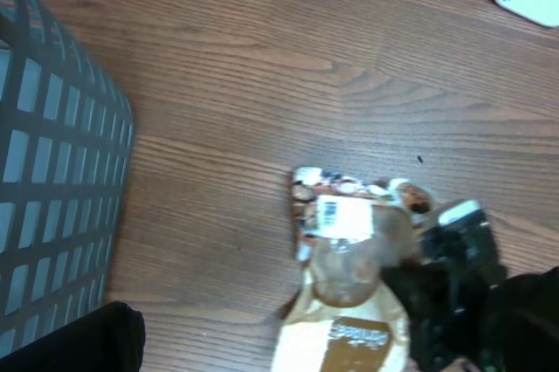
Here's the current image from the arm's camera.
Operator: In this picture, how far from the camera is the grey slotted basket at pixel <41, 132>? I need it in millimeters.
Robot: Depth: 211 mm.
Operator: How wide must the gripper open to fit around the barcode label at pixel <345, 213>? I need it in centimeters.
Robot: roughly 5.7 cm
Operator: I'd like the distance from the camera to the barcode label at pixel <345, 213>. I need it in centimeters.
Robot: 39.8 cm, roughly.
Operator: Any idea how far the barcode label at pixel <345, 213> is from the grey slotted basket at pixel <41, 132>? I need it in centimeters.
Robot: About 26.7 cm.
